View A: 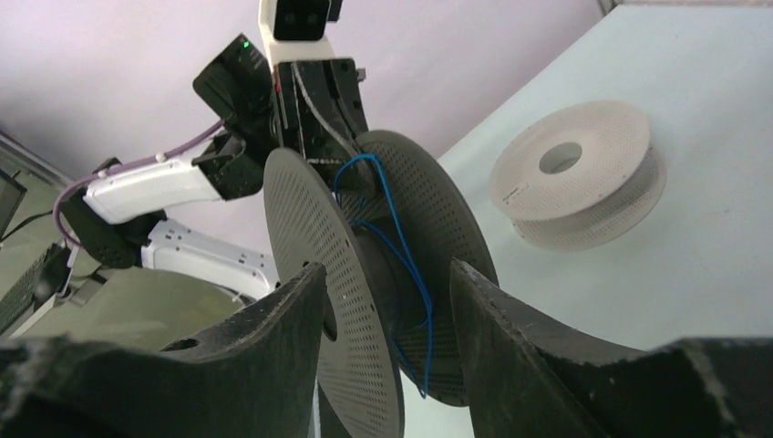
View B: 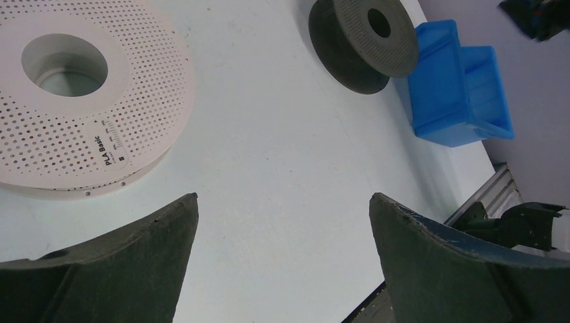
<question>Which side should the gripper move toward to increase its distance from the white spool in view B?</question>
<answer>right</answer>
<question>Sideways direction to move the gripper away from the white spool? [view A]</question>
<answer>left</answer>
